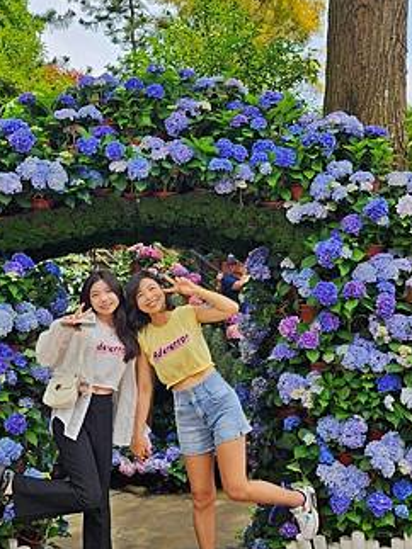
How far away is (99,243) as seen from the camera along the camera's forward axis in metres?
4.22

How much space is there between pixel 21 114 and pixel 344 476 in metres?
2.26

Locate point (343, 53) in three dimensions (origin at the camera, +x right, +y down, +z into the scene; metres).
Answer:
(0.76, -1.22, 4.66)

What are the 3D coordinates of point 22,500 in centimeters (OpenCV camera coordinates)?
(-72, 89, 333)

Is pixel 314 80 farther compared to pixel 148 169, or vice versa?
pixel 314 80

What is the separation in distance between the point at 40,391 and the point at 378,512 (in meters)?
1.58

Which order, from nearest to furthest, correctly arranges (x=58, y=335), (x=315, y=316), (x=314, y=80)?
1. (x=58, y=335)
2. (x=315, y=316)
3. (x=314, y=80)

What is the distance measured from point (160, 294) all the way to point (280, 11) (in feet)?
64.2

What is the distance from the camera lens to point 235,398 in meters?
3.47

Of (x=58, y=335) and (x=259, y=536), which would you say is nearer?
(x=58, y=335)

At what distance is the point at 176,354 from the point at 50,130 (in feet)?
4.28

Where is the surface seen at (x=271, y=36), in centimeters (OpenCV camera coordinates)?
(159, -578, 2034)

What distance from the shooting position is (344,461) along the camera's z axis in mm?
3770

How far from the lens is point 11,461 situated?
3.56m

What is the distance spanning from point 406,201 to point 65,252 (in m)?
1.68

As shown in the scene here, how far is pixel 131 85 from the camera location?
4020 mm

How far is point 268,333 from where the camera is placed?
447cm

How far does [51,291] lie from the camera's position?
4197 millimetres

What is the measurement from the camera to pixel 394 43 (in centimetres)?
464

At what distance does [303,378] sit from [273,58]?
805 cm

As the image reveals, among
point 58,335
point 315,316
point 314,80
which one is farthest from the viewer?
point 314,80

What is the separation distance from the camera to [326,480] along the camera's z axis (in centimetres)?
370
